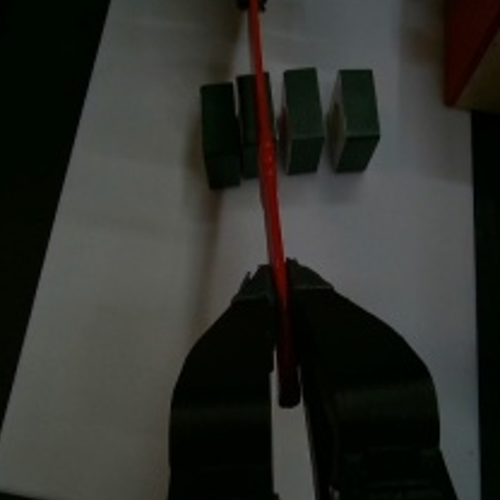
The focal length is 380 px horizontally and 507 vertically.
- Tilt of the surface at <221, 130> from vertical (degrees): 87
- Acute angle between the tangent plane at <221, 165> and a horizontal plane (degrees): 90
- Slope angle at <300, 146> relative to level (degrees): 87
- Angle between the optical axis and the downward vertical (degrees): 17
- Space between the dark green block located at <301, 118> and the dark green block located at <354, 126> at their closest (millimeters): 10
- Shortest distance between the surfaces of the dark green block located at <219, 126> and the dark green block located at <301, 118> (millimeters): 27
